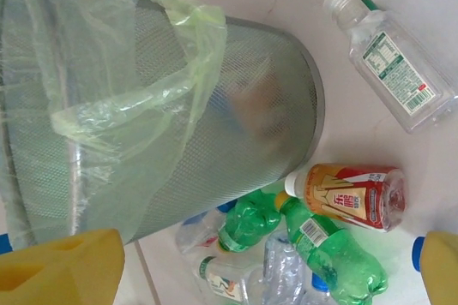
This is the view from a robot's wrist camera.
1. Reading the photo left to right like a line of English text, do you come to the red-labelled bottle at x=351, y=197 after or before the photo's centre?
after
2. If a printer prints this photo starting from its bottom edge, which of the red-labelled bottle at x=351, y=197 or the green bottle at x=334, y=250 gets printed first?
the green bottle
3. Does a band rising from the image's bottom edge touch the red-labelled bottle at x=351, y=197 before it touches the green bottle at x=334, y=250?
no
